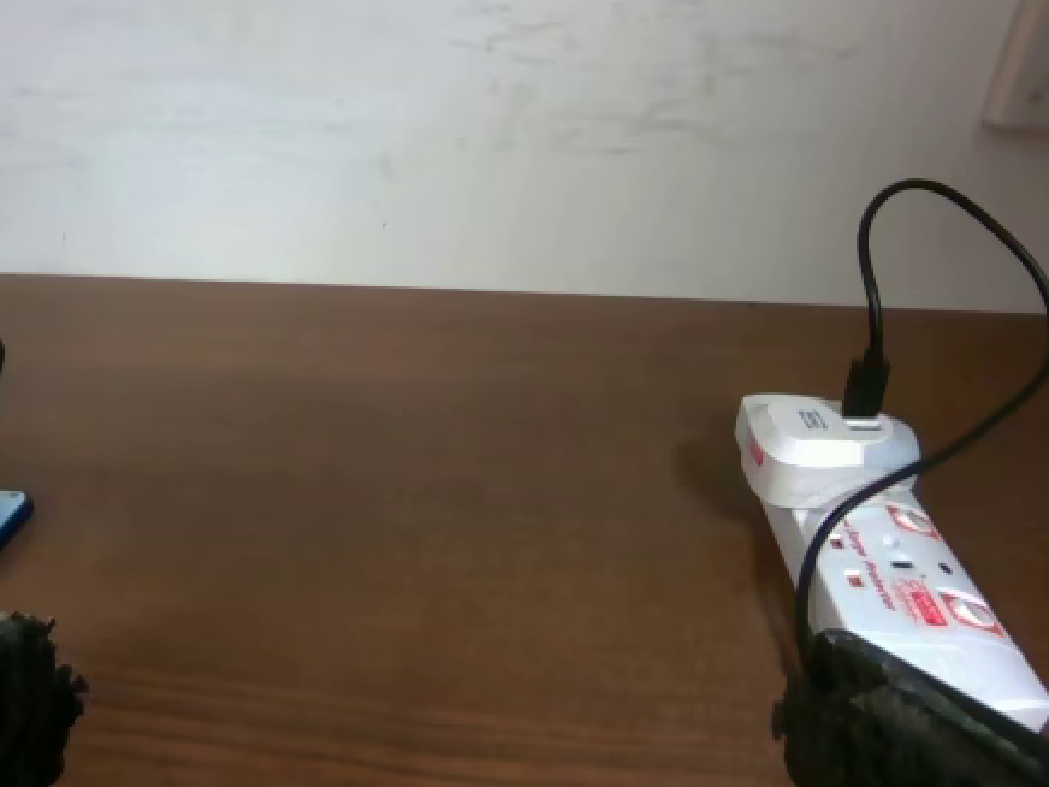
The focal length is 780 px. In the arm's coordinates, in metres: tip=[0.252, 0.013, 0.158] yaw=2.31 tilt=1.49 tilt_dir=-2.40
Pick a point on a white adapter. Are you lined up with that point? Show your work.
White adapter: at (898, 593)
Going straight down, the gripper lands: below the picture
Error right in the picture ≈ 0.179 m
Error up in the picture ≈ 0.159 m
Picture right, in the arm's axes = (cos(yaw), sin(yaw)) = (cos(2.31), sin(2.31)) = (-0.674, 0.739)
Picture up, in the arm's axes = (-sin(yaw), cos(yaw)) = (-0.739, -0.674)
Move = error right * picture right + error up * picture up = 0.179 * (-0.674, 0.739) + 0.159 * (-0.739, -0.674) = (-0.238, 0.025) m
New position = tip + move = (0.252, 0.013) + (-0.238, 0.025) = (0.014, 0.038) m
Distance to move = sqrt((-0.238)^2 + 0.025^2) = 0.239 m
Lined up (within 0.02 m)? 0.239 >= 0.02, so no
